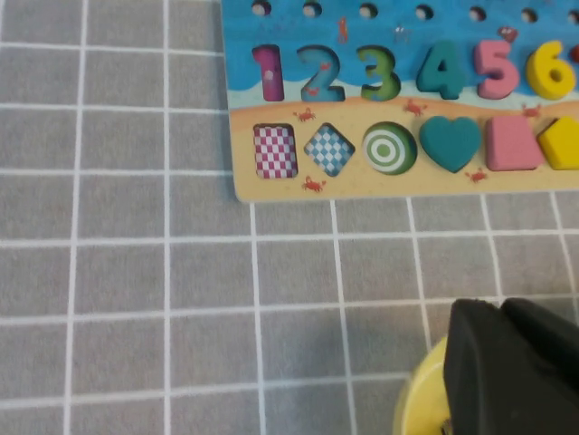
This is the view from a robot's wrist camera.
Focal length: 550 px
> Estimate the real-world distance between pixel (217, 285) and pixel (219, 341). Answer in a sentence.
The segment joining pixel (217, 285) and pixel (219, 341) has a length of 3 centimetres.
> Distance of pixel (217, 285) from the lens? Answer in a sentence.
The photo places pixel (217, 285) at a depth of 30 centimetres.
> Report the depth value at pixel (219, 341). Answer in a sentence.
Pixel (219, 341) appears at a camera distance of 29 centimetres.
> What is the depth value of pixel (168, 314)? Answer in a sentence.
Looking through the camera, pixel (168, 314) is about 29 centimetres away.
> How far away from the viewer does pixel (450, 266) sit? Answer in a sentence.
The distance from the camera to pixel (450, 266) comes out to 33 centimetres.
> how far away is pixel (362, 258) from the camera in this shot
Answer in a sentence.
Measured from the camera, pixel (362, 258) is 32 centimetres away.
